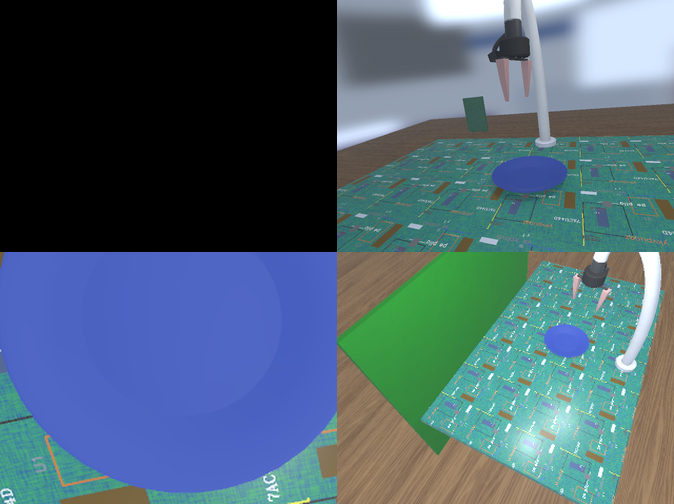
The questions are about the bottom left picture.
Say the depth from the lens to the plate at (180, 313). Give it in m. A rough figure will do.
0.35 m.
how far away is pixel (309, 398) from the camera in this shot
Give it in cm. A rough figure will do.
35 cm.
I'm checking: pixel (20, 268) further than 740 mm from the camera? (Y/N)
N.
